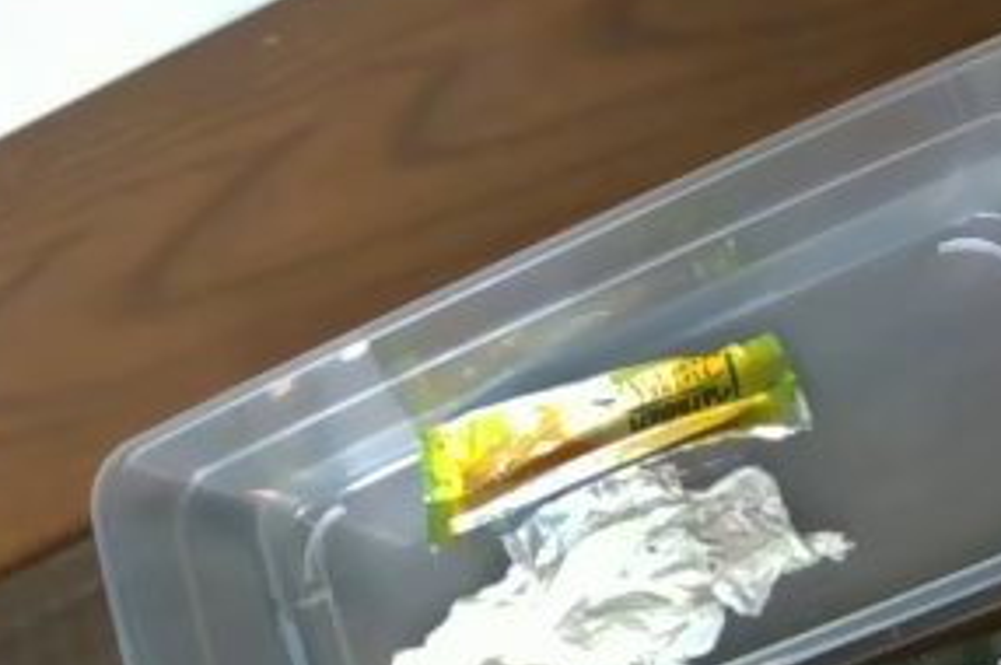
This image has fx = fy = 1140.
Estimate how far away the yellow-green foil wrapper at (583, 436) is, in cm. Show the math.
Actual size: about 13.4 cm
Endpoints: (424, 488), (794, 370)
Apparent size = sqrt((794 - 424)^2 + (488 - 370)^2) = 388 px
Distance from the camera = focal length * actual size / apparent size = 1140 * 13.4 / 388 = 39.4 cm
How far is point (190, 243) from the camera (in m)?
0.484
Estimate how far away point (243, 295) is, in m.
0.472
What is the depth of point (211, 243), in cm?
48.1
